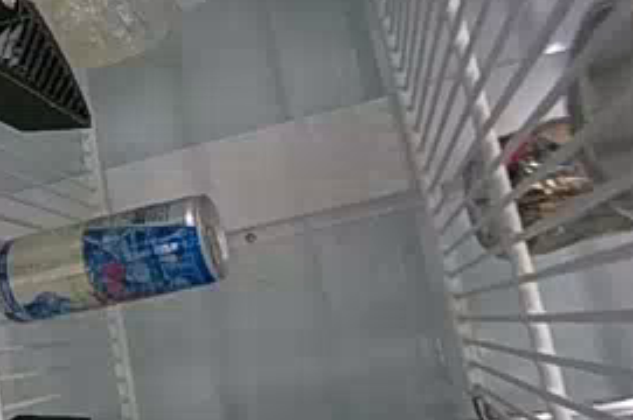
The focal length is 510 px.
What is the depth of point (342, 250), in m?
0.440
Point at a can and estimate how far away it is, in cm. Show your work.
Location: (148, 253)
Endpoints: (96, 218), (116, 304)
Size in the image = √((116 − 96)² + (304 − 218)²) = 88 px
True size ≈ 5.1 cm
Depth = focal length × true size / size in the image = 510 × 5.1 / 88 = 29.6 cm
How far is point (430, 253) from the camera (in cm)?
42.5
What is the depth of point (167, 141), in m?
0.479
